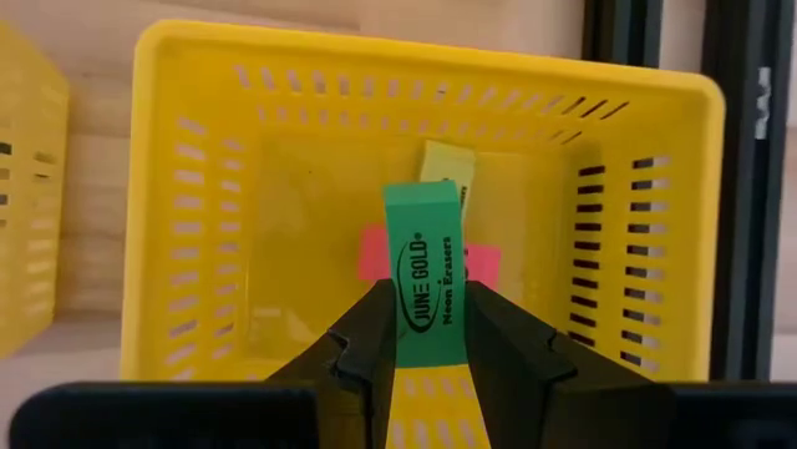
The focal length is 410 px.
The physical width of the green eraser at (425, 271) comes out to 2 cm.
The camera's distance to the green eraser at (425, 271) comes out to 10 cm.
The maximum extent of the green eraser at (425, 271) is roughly 5 cm.
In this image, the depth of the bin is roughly 12 cm.
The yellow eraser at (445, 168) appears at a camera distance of 15 cm.
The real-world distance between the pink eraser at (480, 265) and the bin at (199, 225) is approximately 9 cm.
